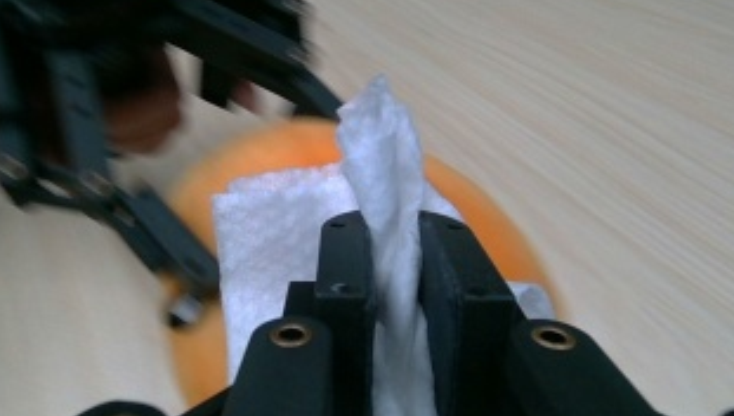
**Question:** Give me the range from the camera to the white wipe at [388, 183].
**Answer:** 10.8cm

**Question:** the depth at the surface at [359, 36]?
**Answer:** 40.8cm

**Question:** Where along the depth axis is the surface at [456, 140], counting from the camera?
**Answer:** 31.6cm

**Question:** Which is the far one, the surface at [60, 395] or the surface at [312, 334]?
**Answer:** the surface at [60, 395]

